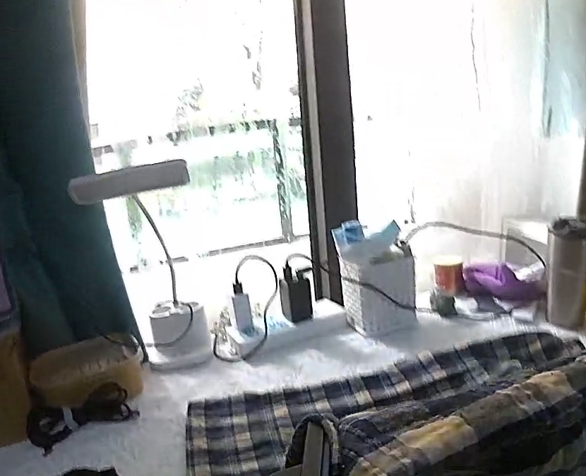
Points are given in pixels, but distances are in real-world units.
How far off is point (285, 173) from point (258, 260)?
0.523 feet

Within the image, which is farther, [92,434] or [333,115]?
[333,115]

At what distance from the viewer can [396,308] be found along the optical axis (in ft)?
2.113

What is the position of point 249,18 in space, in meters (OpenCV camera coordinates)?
(-0.081, -0.379, 0.672)

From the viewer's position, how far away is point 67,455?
1.352 feet

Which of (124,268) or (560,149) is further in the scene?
(560,149)

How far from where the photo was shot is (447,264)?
754 mm

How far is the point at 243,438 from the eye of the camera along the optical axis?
1.371ft

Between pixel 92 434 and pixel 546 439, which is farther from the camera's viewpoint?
pixel 92 434

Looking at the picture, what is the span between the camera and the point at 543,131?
0.856m

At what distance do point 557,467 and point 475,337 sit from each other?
20.36 inches

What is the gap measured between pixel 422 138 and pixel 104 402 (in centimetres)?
68.7

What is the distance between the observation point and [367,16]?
27.33 inches

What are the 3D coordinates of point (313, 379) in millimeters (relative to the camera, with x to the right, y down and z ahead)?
(26, 185, 548)

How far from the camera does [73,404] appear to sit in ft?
1.556

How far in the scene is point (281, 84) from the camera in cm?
71.4

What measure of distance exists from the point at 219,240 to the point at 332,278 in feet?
0.682

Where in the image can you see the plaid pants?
[483,424]
